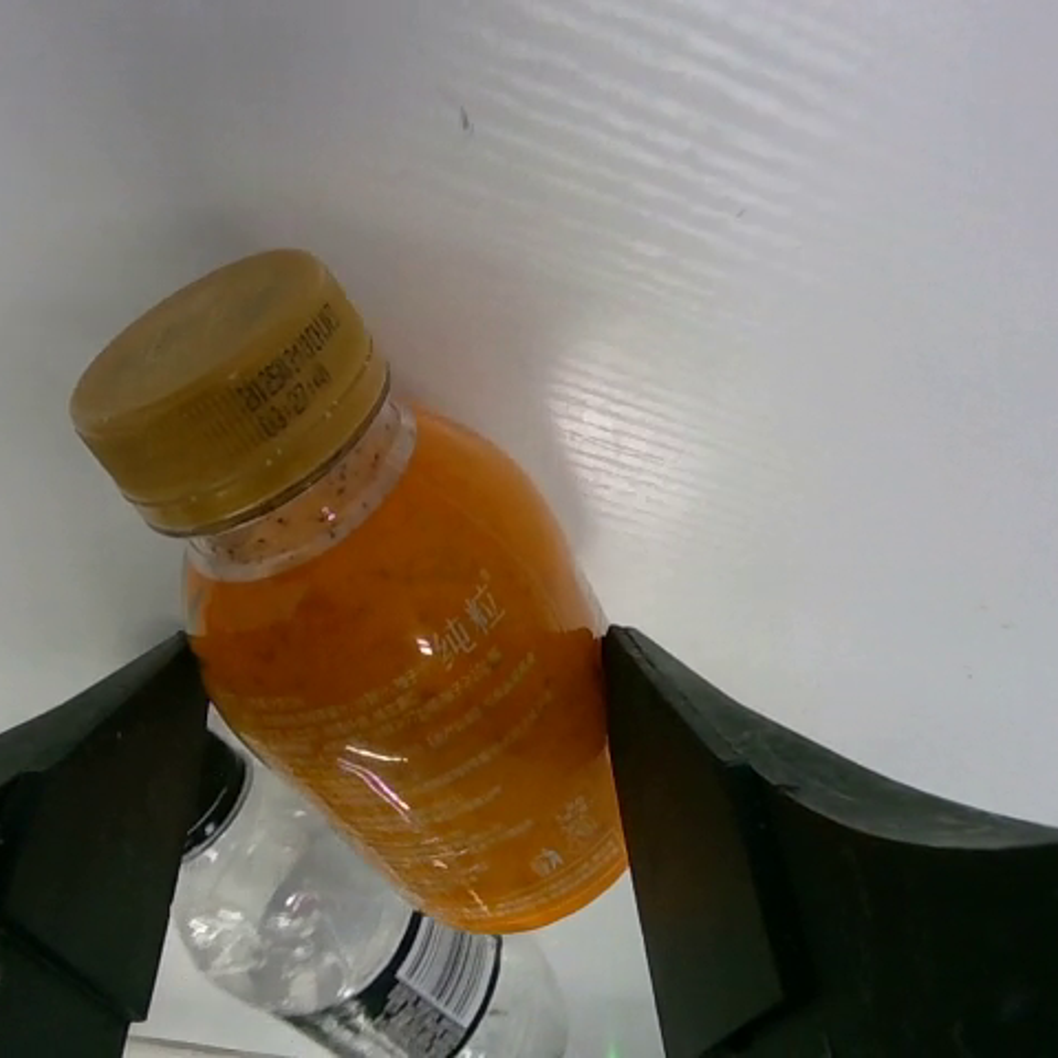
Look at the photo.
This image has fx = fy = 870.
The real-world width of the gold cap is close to 4.0 cm.
